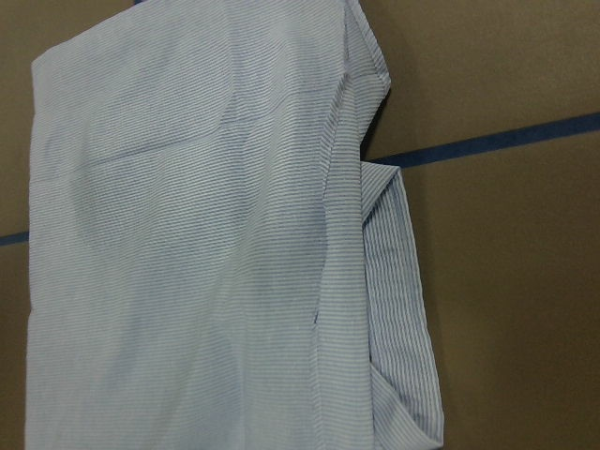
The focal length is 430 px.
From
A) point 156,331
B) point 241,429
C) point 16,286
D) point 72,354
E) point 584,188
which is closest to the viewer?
point 584,188

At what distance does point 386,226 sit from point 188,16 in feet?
0.792

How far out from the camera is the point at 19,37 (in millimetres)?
483

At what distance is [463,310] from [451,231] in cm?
4.8

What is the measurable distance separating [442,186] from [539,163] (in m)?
0.055

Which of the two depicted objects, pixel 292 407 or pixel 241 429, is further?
pixel 241 429

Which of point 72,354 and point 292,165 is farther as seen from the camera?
point 72,354

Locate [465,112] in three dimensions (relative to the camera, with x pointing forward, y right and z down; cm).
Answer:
(26.9, 10.2, -6.9)

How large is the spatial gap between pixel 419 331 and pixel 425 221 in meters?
0.067

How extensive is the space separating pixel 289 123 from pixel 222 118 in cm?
6.4

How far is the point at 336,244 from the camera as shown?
265mm

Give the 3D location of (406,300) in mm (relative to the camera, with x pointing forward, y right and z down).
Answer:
(263, 64, 47)

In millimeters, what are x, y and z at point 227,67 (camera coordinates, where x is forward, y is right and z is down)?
(327, -56, -118)

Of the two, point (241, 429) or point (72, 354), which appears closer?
point (241, 429)

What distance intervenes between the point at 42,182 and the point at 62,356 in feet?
0.566

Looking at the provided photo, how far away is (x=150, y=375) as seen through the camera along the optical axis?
335 millimetres

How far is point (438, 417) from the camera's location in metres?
0.252

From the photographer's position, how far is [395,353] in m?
0.259

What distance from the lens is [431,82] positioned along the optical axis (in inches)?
10.98

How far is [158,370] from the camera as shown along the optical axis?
1.091ft

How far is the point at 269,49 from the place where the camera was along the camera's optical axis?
0.309 metres

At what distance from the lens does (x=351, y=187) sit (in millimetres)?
267

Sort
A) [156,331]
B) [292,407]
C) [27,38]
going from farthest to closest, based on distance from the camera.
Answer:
[27,38] > [156,331] > [292,407]
